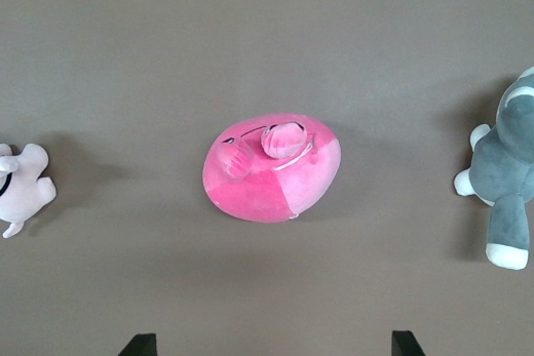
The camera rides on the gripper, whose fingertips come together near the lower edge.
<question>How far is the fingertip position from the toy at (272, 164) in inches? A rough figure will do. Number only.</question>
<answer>12</answer>
